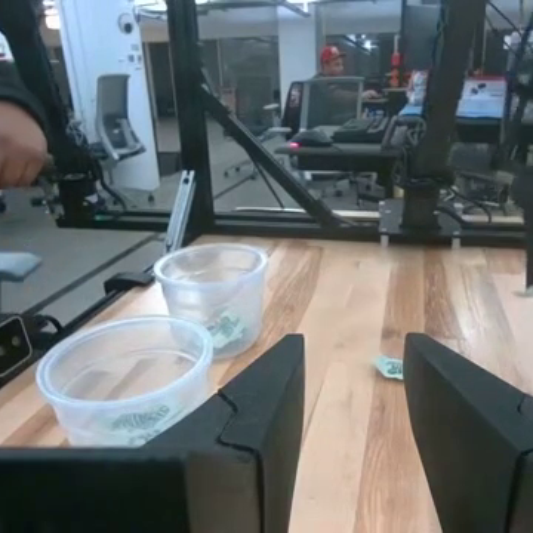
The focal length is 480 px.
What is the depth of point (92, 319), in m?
0.541
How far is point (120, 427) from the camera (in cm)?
26.9
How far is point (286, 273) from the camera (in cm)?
65.3
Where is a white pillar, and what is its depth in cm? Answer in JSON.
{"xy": [299, 28], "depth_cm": 378.6}
